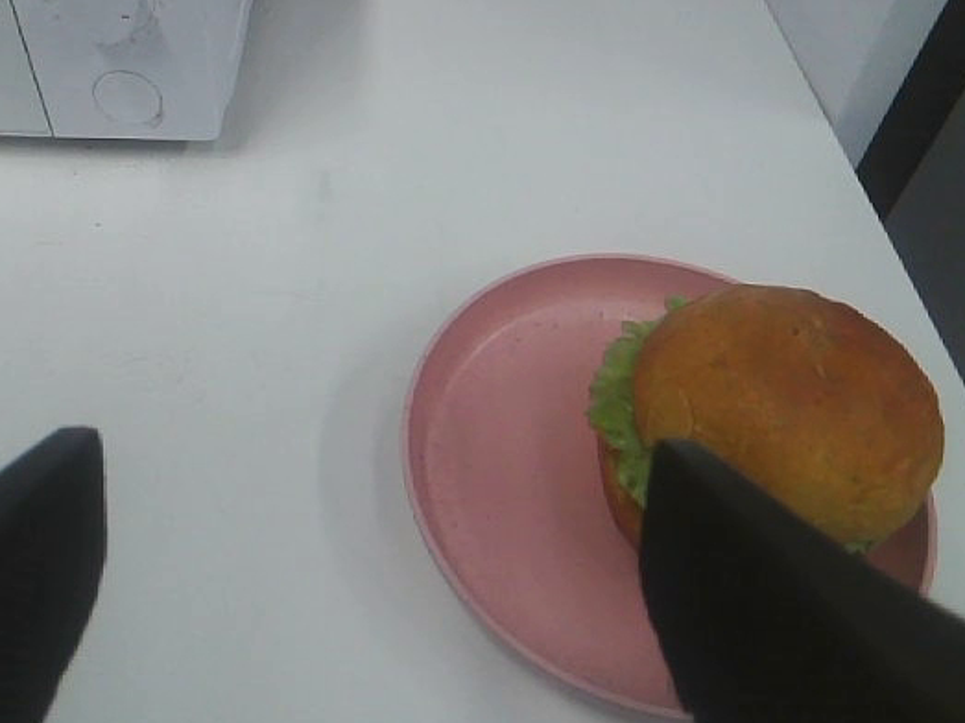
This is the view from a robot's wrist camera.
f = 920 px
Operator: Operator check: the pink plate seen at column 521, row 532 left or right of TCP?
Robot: right
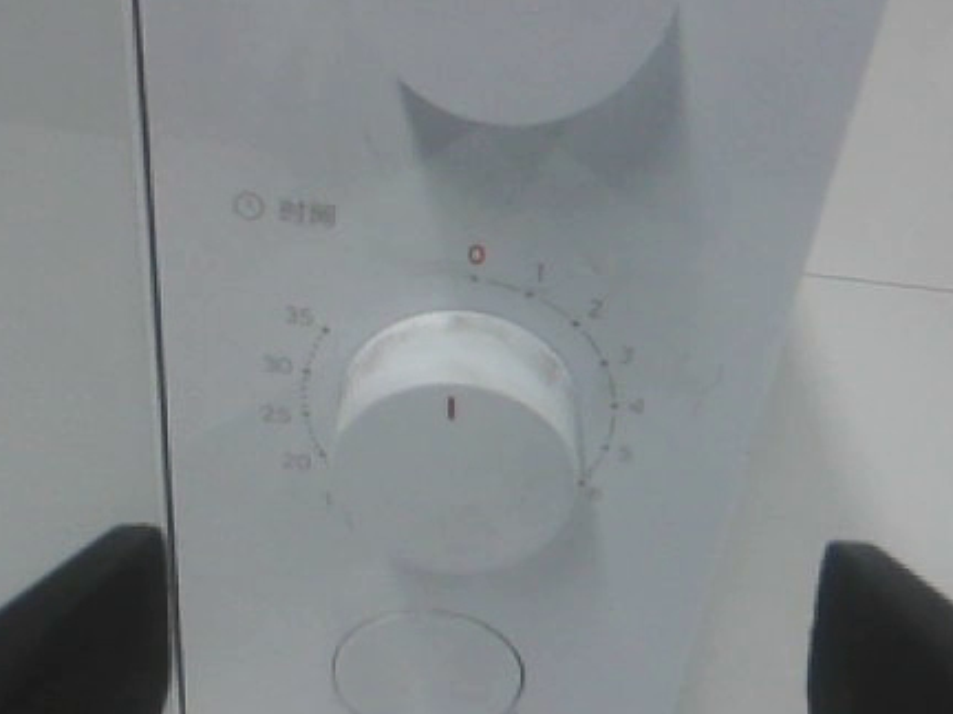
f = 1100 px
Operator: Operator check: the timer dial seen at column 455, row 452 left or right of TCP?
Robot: left
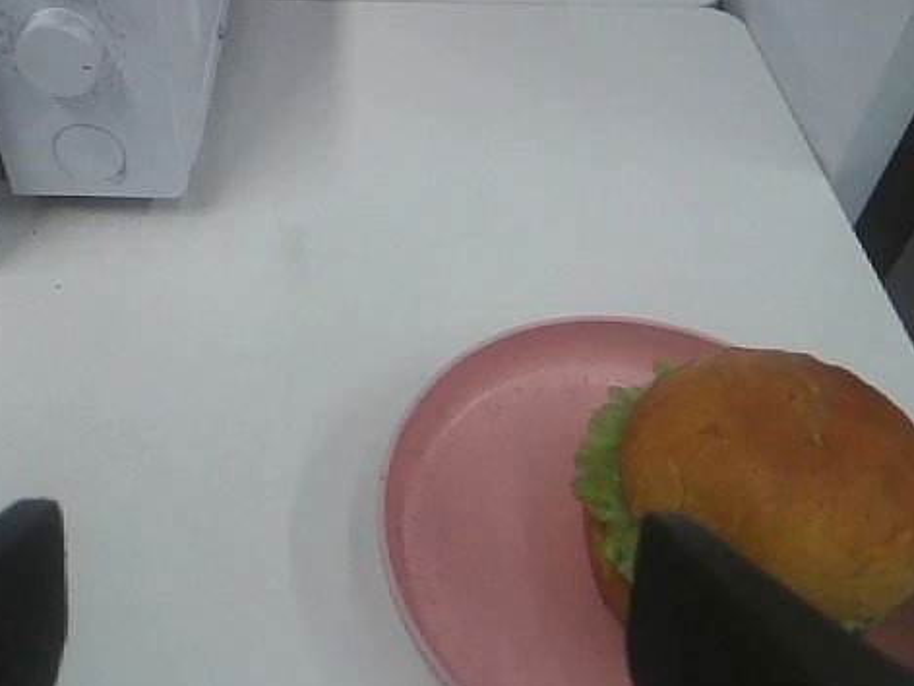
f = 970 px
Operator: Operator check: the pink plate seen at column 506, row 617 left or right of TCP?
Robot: right
